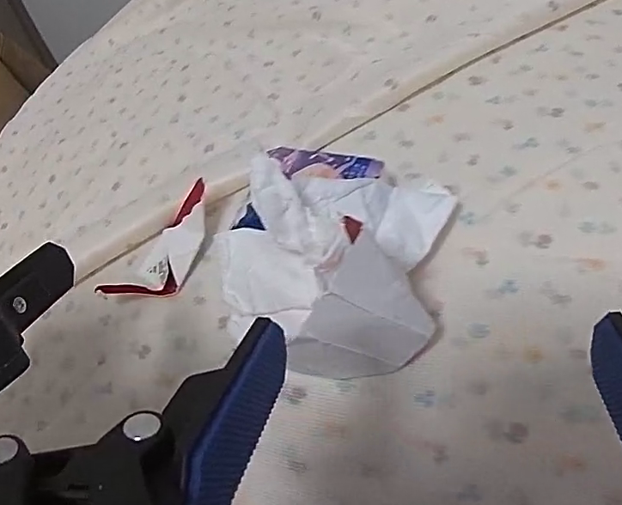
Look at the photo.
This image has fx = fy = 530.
1. Estimate how far from the lens the spot at pixel (x=208, y=103) is.
a. 2.284 m
b. 1.241 m
c. 0.366 m
d. 0.674 m
c
2. The spot at pixel (x=472, y=87) is how far from the camera?
a. 0.289 m
b. 0.062 m
c. 0.134 m
a
3. the spot at pixel (x=69, y=416) further from lens than the spot at pixel (x=114, y=227)
a. No
b. Yes
a
4. What depth would a depth sensor at the camera report for the spot at pixel (x=192, y=399)?
a. 0.154 m
b. 0.092 m
b
5. What's the straight distance from the spot at pixel (x=523, y=368) over to the spot at pixel (x=69, y=416)?
a. 0.104 m
b. 0.223 m
c. 0.327 m
d. 0.152 m
b
